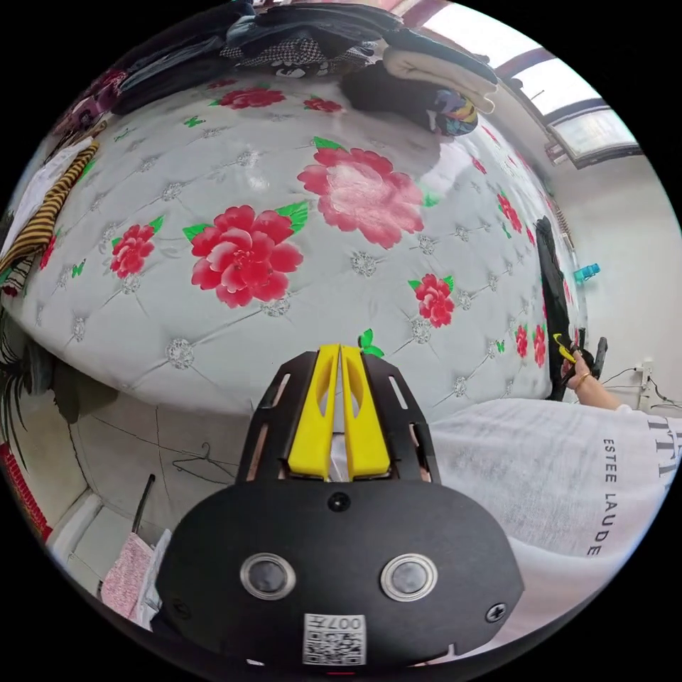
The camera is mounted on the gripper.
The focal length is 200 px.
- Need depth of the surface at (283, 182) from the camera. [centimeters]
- 20.6 cm
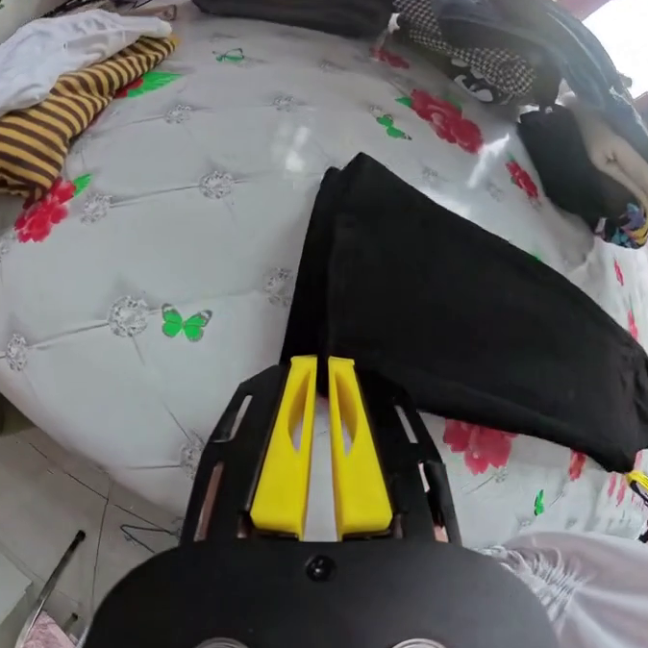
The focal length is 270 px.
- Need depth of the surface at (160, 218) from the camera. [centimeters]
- 19.5 cm
